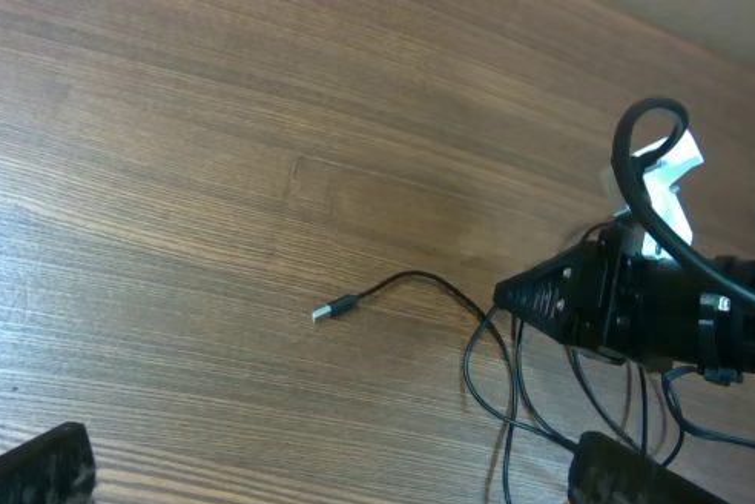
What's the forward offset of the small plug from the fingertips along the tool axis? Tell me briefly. Along the tool axis, the small plug sits beyond the tool tip by 24.2cm.
